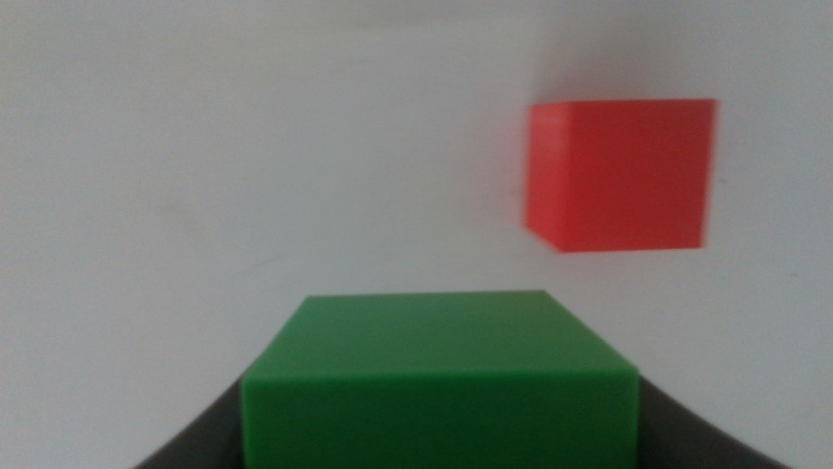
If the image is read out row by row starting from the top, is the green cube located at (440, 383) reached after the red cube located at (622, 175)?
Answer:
yes
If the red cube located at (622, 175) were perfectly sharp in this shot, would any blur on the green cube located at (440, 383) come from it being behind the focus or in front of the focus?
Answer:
in front of the focus
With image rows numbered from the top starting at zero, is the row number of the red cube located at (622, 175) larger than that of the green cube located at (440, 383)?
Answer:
no
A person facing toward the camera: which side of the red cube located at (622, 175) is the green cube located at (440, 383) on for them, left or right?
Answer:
right
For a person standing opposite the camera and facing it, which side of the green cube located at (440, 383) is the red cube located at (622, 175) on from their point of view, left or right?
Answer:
left
